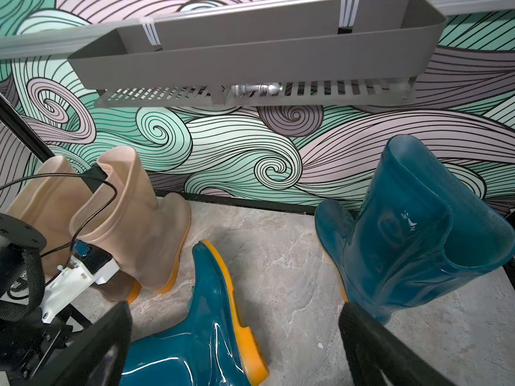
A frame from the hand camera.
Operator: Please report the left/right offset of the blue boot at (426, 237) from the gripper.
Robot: Something like 0.185 meters right.
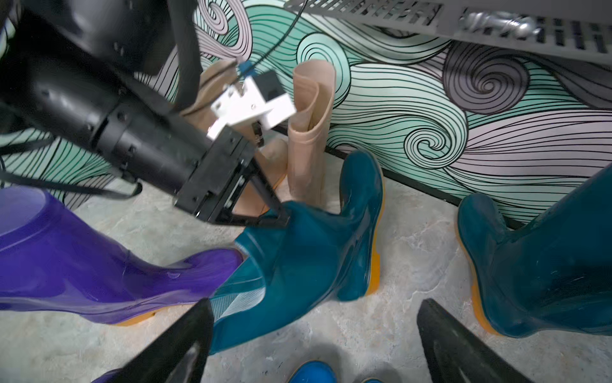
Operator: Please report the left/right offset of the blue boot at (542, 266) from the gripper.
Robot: Something like 0.273 meters right.
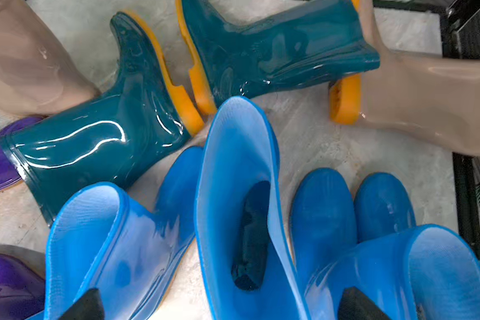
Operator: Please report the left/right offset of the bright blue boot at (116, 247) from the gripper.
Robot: Something like 0.064 meters left.
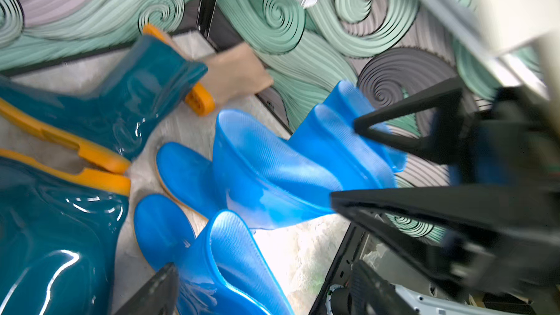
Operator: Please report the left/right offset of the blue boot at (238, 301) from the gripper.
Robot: Something like 0.020 meters left.
